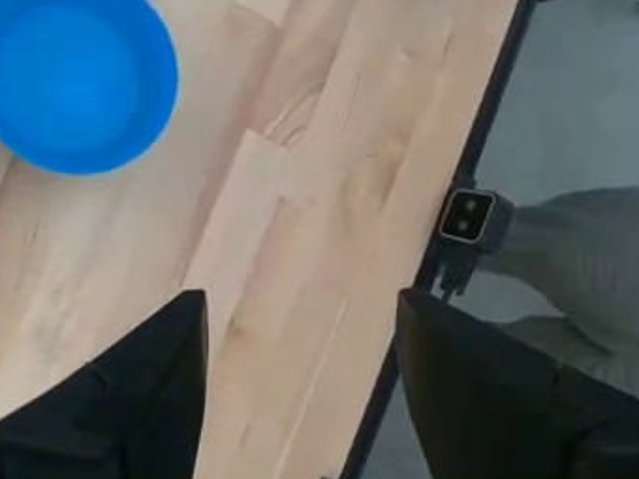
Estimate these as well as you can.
Which one is deeper in the image, the surface at (x=47, y=47) or the surface at (x=282, y=98)? Reply in plain English.
Of the surface at (x=282, y=98) and the surface at (x=47, y=47), the camera is farther from the surface at (x=282, y=98).

Between the wristwatch located at (x=470, y=218) and the surface at (x=47, y=47), what's the distance? Reply in plain English.
A straight line from the wristwatch located at (x=470, y=218) to the surface at (x=47, y=47) would be 13.6 inches long.

Tell me which of the surface at (x=457, y=6) and the surface at (x=188, y=262) sits nearer to the lens. Reply in plain English.
From the camera's viewpoint, the closer of the surface at (x=457, y=6) and the surface at (x=188, y=262) is the surface at (x=188, y=262).

